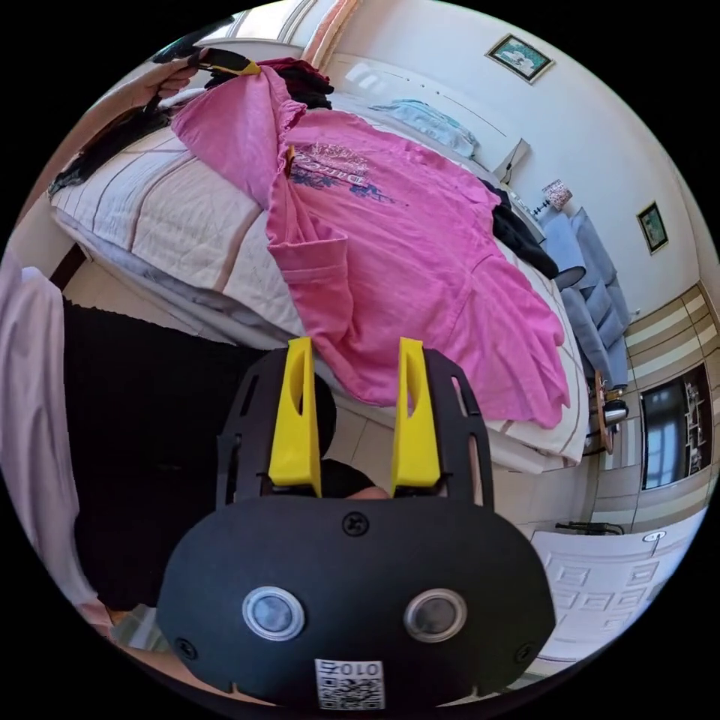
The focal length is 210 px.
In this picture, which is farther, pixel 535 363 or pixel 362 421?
pixel 362 421

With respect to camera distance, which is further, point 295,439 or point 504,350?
point 504,350

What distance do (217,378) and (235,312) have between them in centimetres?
8.0

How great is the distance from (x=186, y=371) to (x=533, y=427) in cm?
43.5

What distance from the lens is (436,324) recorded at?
19.6 cm

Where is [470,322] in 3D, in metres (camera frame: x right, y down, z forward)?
(0.114, -0.045, 0.198)

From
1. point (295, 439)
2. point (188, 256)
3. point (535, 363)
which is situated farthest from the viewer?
point (535, 363)

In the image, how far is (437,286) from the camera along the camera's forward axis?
0.652 ft

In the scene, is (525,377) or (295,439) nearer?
(295,439)

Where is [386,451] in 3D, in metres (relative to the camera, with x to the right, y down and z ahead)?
(0.098, 0.328, 0.764)

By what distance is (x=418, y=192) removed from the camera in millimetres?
255

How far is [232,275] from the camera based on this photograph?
17.7cm

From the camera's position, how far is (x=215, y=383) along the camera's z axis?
0.555 feet

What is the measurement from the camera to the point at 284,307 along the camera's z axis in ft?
0.624

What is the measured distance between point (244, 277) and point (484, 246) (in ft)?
1.012

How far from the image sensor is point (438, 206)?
10.01 inches

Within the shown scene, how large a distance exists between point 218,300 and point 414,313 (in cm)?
20.9

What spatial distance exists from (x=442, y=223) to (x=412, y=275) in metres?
0.135

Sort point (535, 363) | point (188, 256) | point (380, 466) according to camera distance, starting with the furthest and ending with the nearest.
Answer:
point (380, 466) → point (535, 363) → point (188, 256)

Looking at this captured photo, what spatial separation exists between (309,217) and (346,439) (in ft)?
2.261

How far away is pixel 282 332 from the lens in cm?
21.6

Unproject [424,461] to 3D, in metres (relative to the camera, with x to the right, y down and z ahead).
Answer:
(0.021, 0.032, 0.064)

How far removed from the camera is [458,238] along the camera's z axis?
238 mm
